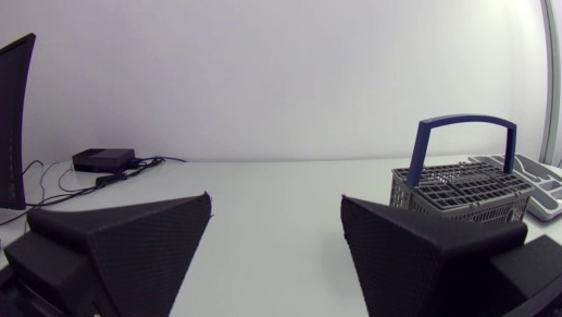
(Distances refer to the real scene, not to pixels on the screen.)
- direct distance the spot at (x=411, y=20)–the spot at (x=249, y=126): 26.7 inches
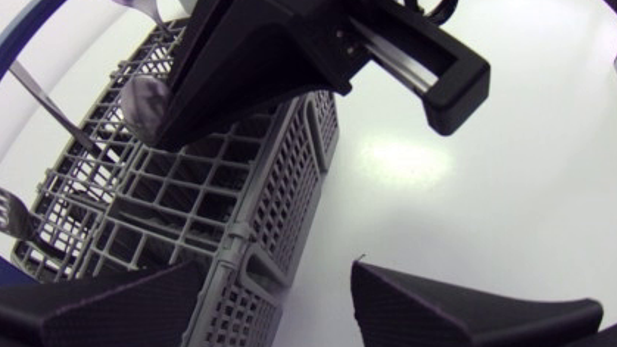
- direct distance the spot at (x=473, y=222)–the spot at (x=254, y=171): 7.1 inches
